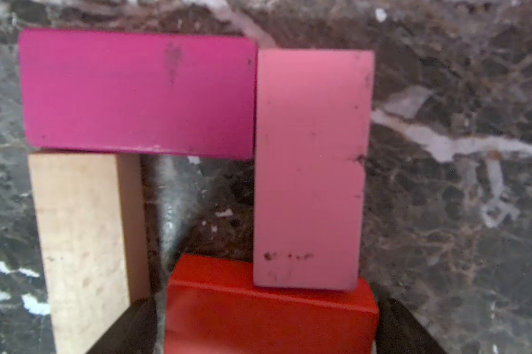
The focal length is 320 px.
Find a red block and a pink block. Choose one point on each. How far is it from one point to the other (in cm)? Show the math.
Red block: at (246, 334), depth ≈ 9.0 cm
Pink block: at (315, 87), depth ≈ 7.8 cm
Offset across the image ≈ 6.7 cm
Depth offset = 9.0 - 7.8 = 1.2 cm
Distance = sqrt(offset across the image^2 + depth offset^2) = sqrt(6.7^2 + 1.2^2) = 6.8 cm
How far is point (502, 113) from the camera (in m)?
0.091
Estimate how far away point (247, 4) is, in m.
0.089
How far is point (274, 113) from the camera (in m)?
0.079
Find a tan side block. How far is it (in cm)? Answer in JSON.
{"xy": [87, 188], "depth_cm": 8.5}
